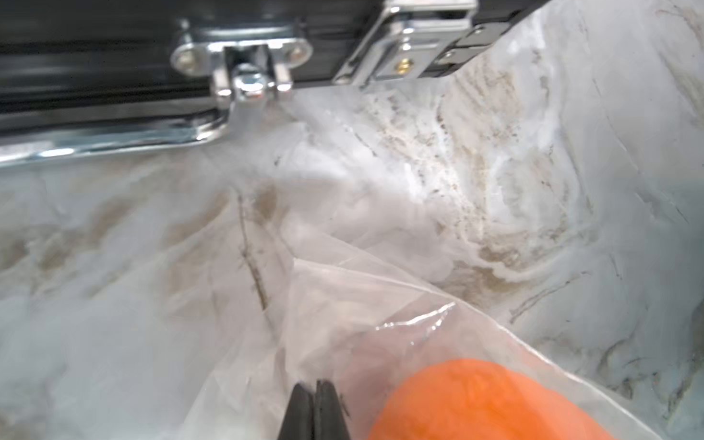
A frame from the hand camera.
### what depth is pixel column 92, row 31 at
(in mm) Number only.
60

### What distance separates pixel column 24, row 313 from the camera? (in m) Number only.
0.086

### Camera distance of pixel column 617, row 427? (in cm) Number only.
17.9

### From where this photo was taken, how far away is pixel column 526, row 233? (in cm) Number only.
16.3

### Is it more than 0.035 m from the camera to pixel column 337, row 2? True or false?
True.

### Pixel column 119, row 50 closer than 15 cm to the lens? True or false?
True.

